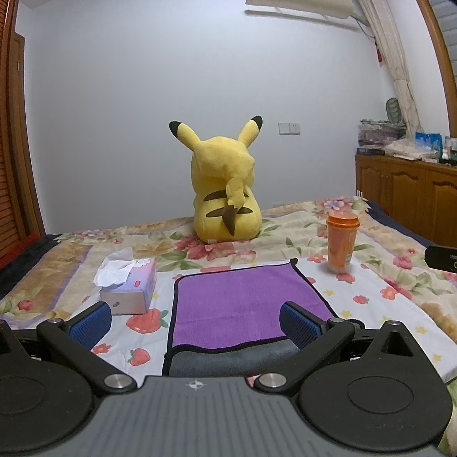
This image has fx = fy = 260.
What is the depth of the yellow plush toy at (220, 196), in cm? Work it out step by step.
Actual size ≈ 35.5 cm
Opposite edges: (216, 137), (223, 241)
Size in pixels = √((223 - 216)² + (241 - 137)²) = 104 px
Depth = focal length · actual size / size in pixels = 260 · 35.5 / 104 = 88.8 cm
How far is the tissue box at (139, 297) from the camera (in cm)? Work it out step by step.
Actual size ≈ 7.4 cm
Opposite edges: (127, 279), (148, 310)
Size in pixels = √((148 - 127)² + (310 - 279)²) = 37 px
Depth = focal length · actual size / size in pixels = 260 · 7.4 / 37 = 52.0 cm
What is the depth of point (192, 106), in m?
1.657
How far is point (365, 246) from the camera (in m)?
0.713
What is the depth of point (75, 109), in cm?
159.6
